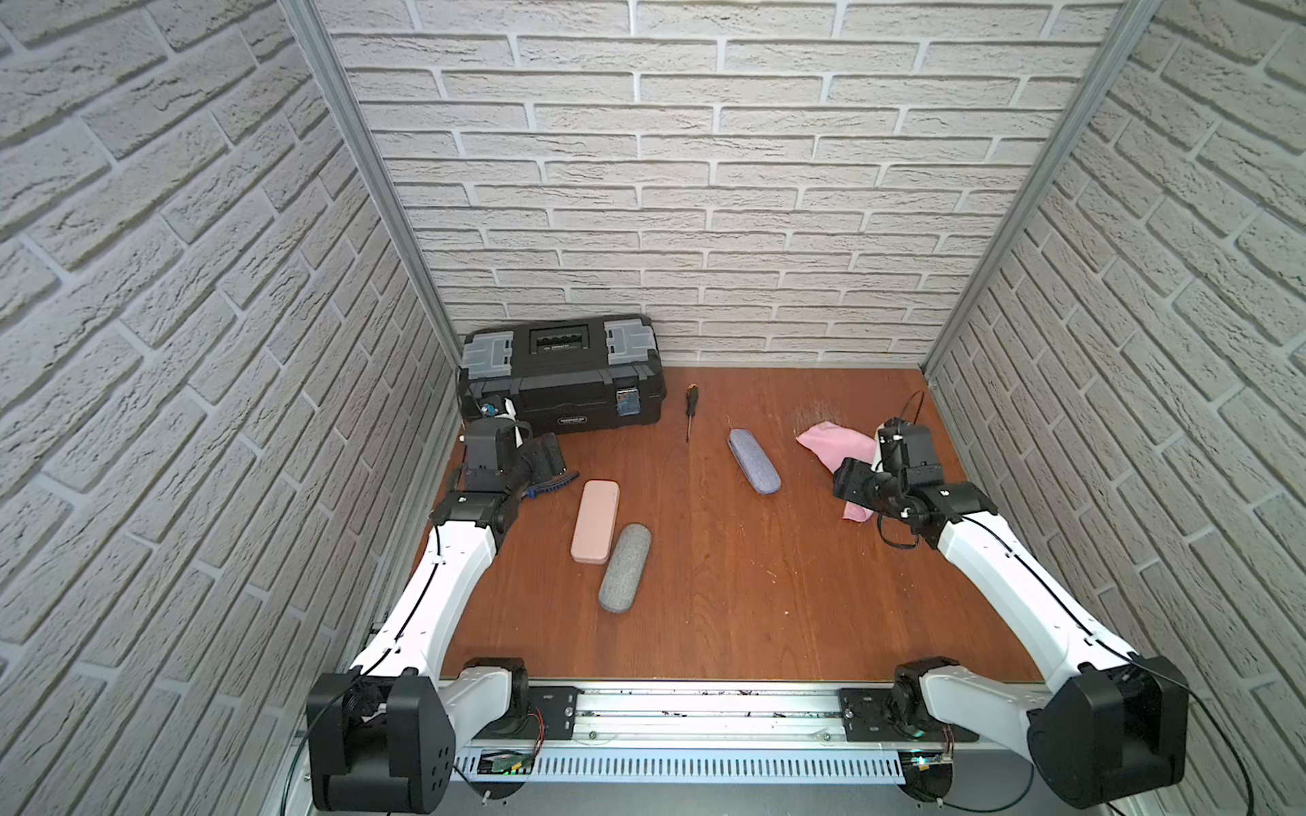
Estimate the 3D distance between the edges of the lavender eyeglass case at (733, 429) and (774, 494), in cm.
16.3
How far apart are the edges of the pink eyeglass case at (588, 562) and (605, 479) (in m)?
0.168
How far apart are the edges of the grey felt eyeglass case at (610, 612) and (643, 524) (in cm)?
16.3
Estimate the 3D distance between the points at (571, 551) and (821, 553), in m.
0.467
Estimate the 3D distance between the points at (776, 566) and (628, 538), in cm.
27.9
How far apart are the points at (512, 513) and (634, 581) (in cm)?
32.6
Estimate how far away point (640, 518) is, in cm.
97.2
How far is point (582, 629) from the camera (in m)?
0.839
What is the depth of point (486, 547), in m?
0.553
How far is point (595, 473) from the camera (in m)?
1.031
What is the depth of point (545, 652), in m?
0.821
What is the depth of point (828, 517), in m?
0.973
